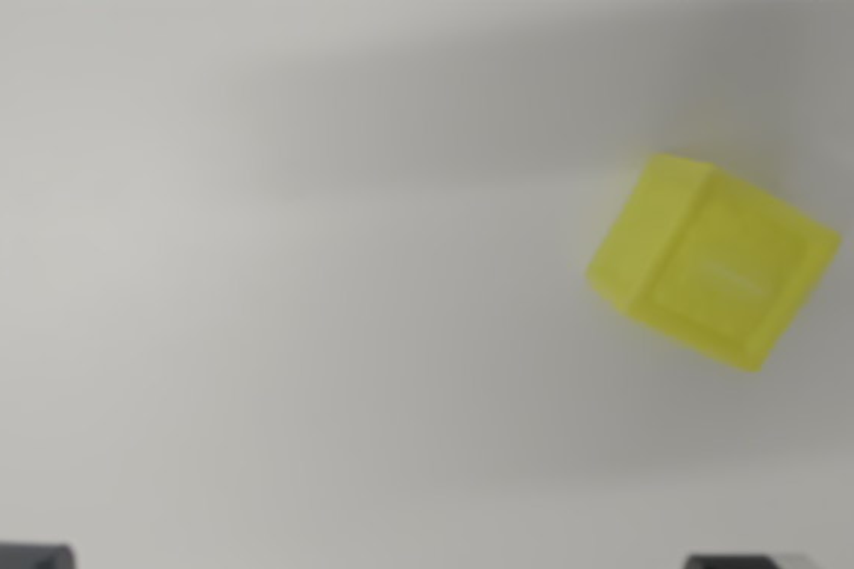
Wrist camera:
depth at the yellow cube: 254 mm
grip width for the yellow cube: 71 mm
